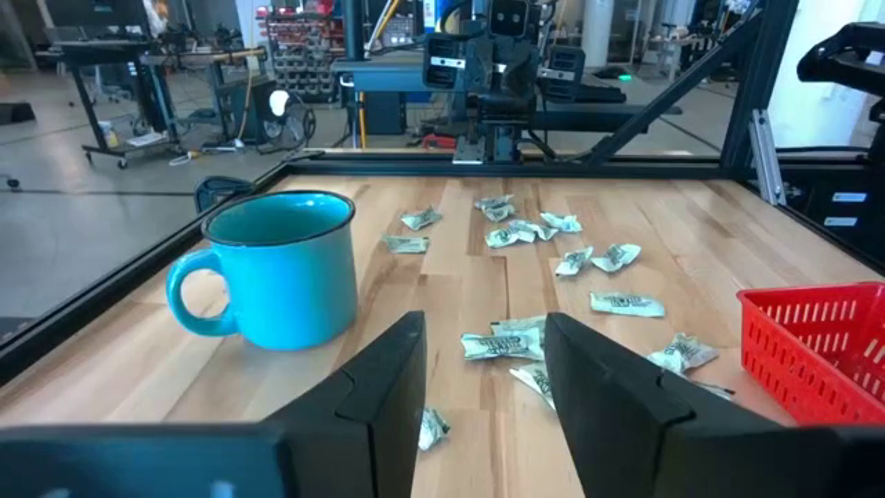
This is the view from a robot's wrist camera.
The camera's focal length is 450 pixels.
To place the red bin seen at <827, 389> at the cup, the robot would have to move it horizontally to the left in the image.
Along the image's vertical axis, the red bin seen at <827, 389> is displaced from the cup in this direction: down.
